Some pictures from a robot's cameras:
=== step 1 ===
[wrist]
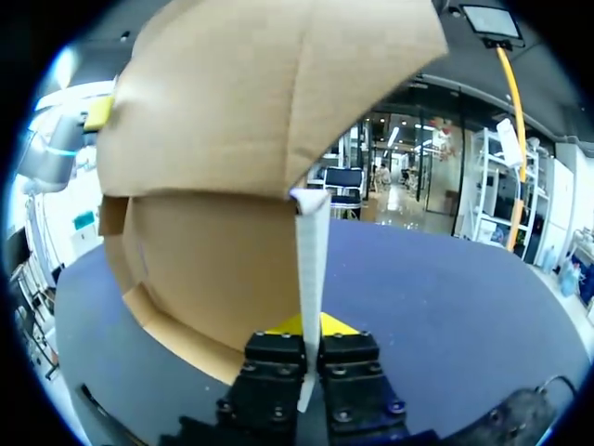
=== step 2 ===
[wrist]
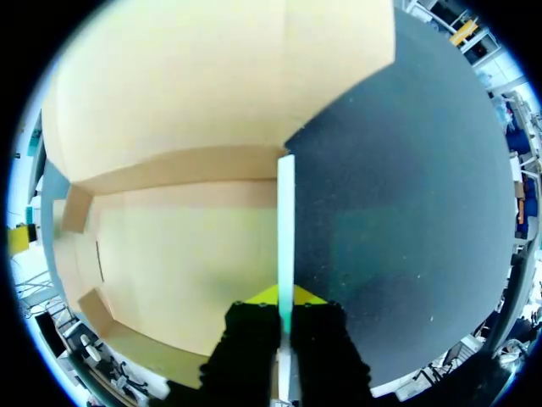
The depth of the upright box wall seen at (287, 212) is 7 cm.
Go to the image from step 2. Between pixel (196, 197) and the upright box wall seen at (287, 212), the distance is 7 cm.
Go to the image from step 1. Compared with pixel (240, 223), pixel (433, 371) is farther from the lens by 2 cm.
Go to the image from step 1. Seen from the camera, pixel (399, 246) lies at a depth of 39 cm.
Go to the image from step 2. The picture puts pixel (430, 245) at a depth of 11 cm.
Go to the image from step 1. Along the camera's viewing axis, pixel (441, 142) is 242 cm out.
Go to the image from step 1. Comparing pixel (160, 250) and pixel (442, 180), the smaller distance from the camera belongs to pixel (160, 250).
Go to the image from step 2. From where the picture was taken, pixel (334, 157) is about 10 cm away.
